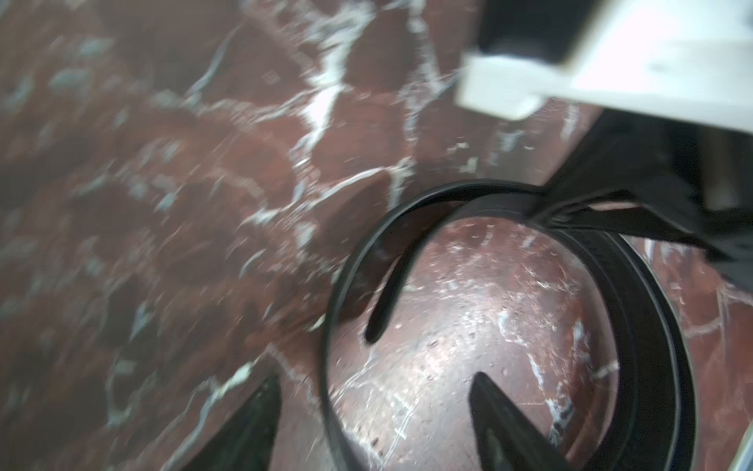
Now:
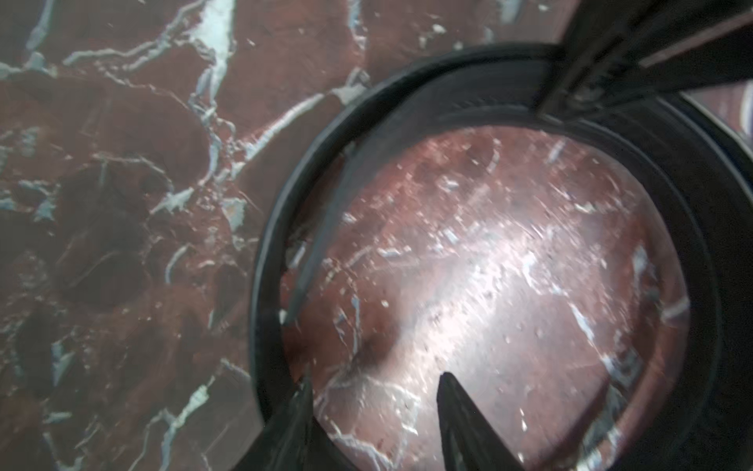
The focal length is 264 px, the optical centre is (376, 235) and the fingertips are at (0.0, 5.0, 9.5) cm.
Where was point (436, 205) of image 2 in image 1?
[443, 261]
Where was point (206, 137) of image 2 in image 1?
[296, 178]
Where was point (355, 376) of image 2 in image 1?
[366, 381]
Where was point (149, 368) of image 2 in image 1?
[209, 340]
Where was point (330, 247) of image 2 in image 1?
[367, 276]
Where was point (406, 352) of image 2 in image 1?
[407, 368]
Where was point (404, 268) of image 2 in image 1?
[415, 302]
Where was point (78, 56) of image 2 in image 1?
[225, 102]
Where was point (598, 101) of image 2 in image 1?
[567, 223]
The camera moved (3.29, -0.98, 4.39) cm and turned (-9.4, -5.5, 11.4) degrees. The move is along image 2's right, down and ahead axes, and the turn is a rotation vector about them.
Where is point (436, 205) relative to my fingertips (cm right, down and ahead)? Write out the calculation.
In image 1: (443, 261)
Lens distortion: small
Corrected for the turn = (443, 261) rotated by (9.4, 5.5, -11.4) degrees = (470, 201)
Parallax in x = 470 − 436 = 34 px
Pixels from centre = 470 − 376 = 94 px
Depth = (focal length × move right − pixels from centre × move ahead) / parallax = (264 × 3.29 − 94 × 4.39) / 34 = (868.56 − 412.66) / 34 = 455.9 / 34 = 13.4 cm
Right of the camera = (x − centre x) × depth / focal length = (436 − 376) × 13.4 / 264 = 3.0 cm
Down from the camera = (y − centre y) × depth / focal length = (205 − 235) × 13.4 / 264 = -1.5 cm
From the fingertips = (right, down, depth) − fingertips = (3.0, -1.5, 13.4) − (0.0, 5.0, 9.5) = (3.0, -6.5, 3.9) cm
Between the fingers? no
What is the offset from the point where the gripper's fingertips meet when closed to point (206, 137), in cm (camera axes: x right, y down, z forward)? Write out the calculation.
In image 1: (296, 178)
Lens distortion: small
Corrected for the turn = (296, 178) rotated by (9.4, 5.5, -11.4) degrees = (306, 148)
Parallax in x = 306 − 206 = 100 px
Pixels from centre = 306 − 376 = -70 px
Depth = (focal length × move right − pixels from centre × move ahead) / parallax = (264 × 3.29 − (-70) × 4.39) / 100 = (868.56 − (-307.3)) / 100 = 1175.86 / 100 = 11.8 cm
Right of the camera ≈ -7.6 cm
Down from the camera ≈ -4.1 cm
From the fingertips = (right, down, depth) − fingertips = (-7.6, -4.1, 11.8) − (0.0, 5.0, 9.5) = (-7.6, -9.1, 2.3) cm
Between the fingers? no
